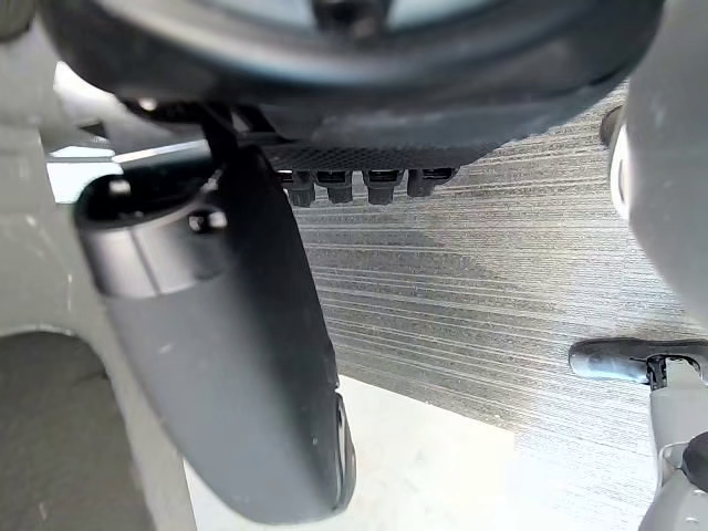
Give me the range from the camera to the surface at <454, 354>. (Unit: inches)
I'd say 27.2 in.
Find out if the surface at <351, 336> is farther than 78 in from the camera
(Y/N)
N
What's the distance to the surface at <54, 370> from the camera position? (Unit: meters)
It's 0.140 m away.
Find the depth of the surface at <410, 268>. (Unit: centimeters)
Roughly 69.3 cm from the viewpoint.
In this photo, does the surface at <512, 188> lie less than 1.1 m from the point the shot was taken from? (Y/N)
Y
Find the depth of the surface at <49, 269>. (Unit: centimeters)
Somewhere near 14.1 cm.
